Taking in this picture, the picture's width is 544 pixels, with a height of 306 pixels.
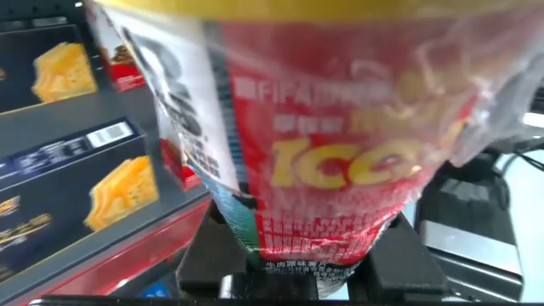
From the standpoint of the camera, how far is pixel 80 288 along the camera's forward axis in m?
0.260
